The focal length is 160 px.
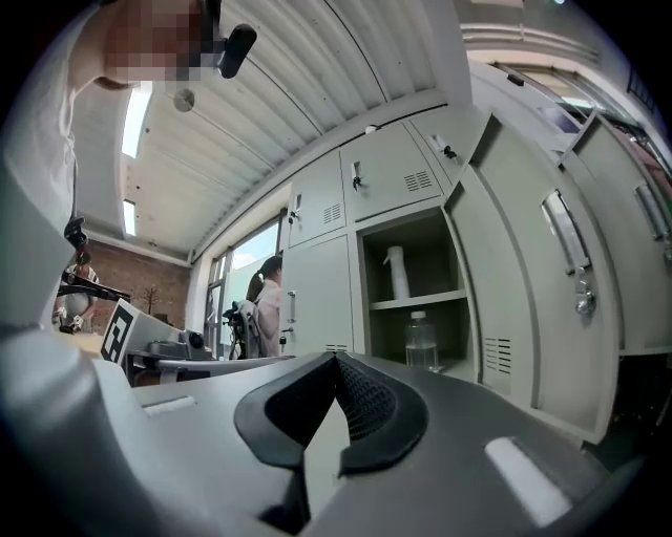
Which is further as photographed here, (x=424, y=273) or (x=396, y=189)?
(x=424, y=273)

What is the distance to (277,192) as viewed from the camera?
1728 mm

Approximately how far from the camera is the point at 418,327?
1.229ft

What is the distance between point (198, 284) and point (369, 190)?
150.73 inches

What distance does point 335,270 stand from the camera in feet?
1.510

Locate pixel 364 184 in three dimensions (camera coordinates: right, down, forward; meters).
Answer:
(0.094, -0.284, 0.479)

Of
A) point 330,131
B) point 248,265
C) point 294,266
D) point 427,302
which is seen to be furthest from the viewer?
point 248,265

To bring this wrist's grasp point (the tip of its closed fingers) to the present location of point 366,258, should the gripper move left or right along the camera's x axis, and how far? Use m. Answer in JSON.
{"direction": "right", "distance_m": 0.107}

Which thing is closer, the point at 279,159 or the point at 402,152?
the point at 402,152

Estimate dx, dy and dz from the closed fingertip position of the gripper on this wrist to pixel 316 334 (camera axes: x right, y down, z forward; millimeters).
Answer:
(-50, 132, 332)

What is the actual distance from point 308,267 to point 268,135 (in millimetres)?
1758

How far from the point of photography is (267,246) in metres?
2.114

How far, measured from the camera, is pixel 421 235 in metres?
0.509

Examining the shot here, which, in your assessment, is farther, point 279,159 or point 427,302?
point 279,159

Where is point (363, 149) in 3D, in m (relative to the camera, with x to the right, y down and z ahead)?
(0.109, -0.478, 0.532)

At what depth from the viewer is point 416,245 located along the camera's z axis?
0.593m

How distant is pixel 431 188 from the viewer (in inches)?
14.30

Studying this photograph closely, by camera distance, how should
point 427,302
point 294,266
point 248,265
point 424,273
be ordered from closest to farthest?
point 427,302, point 294,266, point 424,273, point 248,265

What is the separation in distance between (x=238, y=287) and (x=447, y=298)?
2.652 metres

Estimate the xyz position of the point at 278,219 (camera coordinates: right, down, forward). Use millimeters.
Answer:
(-802, -709, 2086)

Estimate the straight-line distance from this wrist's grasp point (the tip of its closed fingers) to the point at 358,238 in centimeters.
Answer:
38.5

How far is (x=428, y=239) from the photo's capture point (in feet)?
1.786

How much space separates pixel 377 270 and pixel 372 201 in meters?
0.235

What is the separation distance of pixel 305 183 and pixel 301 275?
17.67 inches

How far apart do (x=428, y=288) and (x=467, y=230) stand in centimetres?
43.8

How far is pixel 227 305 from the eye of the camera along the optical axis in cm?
233.4

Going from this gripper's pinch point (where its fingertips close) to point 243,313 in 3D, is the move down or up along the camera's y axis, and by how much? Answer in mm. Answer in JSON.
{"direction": "down", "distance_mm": 178}
